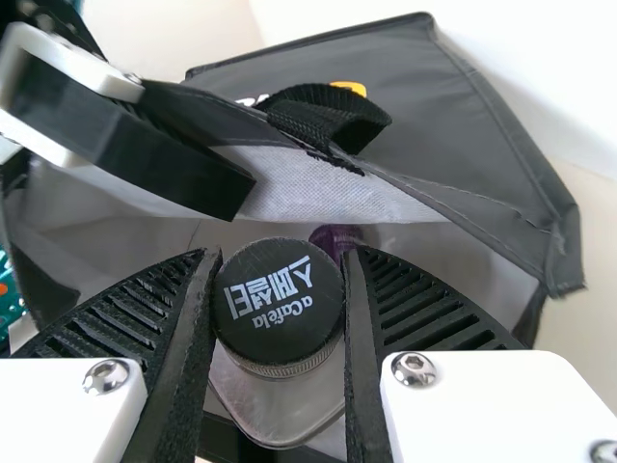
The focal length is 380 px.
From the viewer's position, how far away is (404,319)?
84 mm

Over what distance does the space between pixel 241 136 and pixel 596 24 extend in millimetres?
292

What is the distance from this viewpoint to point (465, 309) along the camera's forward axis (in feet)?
0.27

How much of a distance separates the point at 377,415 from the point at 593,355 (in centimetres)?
30.2

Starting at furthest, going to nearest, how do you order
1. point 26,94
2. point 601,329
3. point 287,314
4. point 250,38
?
point 250,38, point 601,329, point 26,94, point 287,314

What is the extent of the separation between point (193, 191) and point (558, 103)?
1.149 ft

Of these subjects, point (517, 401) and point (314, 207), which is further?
point (314, 207)

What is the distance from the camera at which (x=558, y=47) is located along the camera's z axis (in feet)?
1.02

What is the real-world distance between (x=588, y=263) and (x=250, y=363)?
33.4 centimetres

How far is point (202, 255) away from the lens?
0.11 m

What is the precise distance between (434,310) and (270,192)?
4.32 inches

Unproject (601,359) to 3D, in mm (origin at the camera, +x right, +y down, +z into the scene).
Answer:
(215, 94, 275)

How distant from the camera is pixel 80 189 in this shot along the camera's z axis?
0.623ft

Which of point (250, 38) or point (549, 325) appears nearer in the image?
point (549, 325)

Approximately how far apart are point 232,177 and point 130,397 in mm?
115

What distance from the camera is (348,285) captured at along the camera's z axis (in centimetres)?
9.9

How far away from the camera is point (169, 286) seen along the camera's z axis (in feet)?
0.32

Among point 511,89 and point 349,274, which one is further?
point 511,89

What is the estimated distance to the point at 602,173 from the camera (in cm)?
35.4

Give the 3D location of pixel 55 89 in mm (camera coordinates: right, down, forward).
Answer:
(-90, -50, 133)

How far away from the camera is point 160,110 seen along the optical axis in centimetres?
15.6

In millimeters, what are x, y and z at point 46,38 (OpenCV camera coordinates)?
(-91, -67, 130)

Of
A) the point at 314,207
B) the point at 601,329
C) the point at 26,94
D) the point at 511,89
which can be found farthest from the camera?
the point at 511,89
